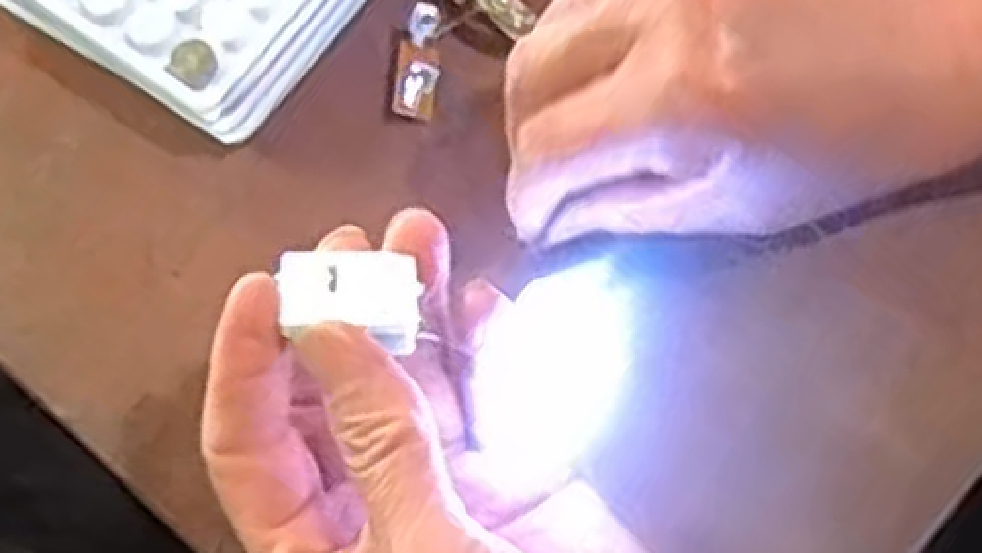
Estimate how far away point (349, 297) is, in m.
0.25
